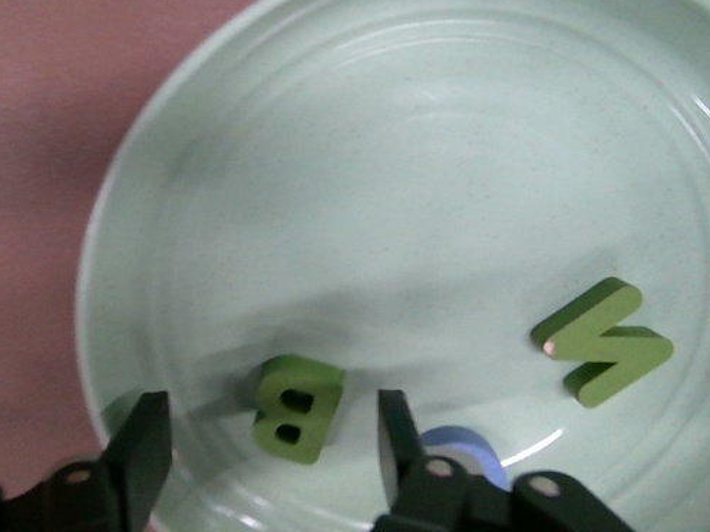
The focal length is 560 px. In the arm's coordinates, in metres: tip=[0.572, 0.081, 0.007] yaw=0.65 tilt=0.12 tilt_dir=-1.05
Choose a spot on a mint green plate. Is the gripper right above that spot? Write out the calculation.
Mint green plate: at (278, 82)
Going straight down, the gripper lands at: (272, 415)
Error right in the image ≈ 0.004 m
Error up in the image ≈ 0.096 m
Image right, in the arm's axes = (cos(yaw), sin(yaw)) = (cos(0.65), sin(0.65)) = (0.796, 0.605)
Image up, in the arm's axes = (-sin(yaw), cos(yaw)) = (-0.605, 0.796)
Move = error right × image right + error up × image up = 0.004 × (0.796, 0.605) + 0.096 × (-0.605, 0.796) = (-0.055, 0.079) m
Target = tip + move = (0.572, 0.081) + (-0.055, 0.079) = (0.517, 0.160) m
Length of the move = √((-0.055)² + 0.079²) = 0.096 m
Lined up (within 0.02 m)? 0.096 ≥ 0.02, so no
